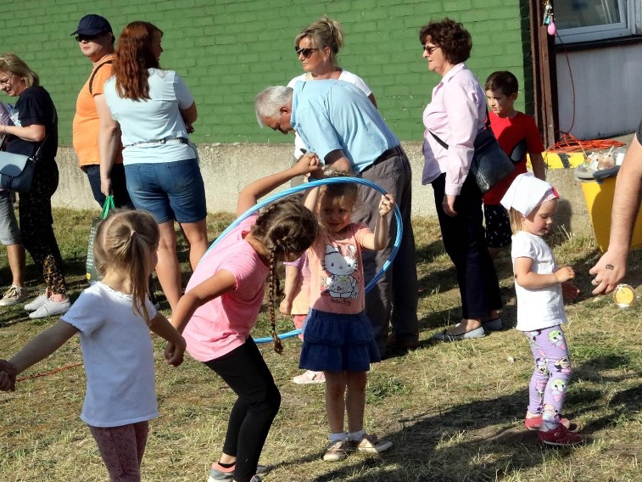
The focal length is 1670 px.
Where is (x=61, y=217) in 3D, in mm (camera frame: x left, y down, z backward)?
(3477, -312, -22357)

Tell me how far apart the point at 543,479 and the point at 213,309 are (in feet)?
5.29

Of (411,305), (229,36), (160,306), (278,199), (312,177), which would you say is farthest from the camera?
(229,36)

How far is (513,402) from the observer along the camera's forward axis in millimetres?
8914

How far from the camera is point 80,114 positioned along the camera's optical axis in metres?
12.7

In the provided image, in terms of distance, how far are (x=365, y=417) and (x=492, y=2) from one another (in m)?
7.43

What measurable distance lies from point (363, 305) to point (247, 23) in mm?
11474

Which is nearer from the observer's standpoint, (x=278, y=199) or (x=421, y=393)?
(x=278, y=199)

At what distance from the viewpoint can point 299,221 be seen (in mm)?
6930

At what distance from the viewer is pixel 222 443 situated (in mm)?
8457

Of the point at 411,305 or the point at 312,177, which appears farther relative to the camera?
the point at 411,305

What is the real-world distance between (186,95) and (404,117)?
5986 millimetres

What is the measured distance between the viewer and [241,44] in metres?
19.2

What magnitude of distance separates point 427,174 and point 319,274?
3442mm

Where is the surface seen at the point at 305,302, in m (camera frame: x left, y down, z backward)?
(0.08, 0.32, -8.64)

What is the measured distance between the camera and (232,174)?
789 inches

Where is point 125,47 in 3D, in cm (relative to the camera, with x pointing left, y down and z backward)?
(127, -127, -1089)

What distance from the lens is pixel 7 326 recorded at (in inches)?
531

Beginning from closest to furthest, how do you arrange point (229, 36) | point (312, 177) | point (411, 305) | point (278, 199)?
point (278, 199) → point (312, 177) → point (411, 305) → point (229, 36)

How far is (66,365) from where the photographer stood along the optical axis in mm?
11378

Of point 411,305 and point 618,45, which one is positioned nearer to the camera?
point 411,305

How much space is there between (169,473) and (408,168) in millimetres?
3037

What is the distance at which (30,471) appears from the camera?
8251 mm
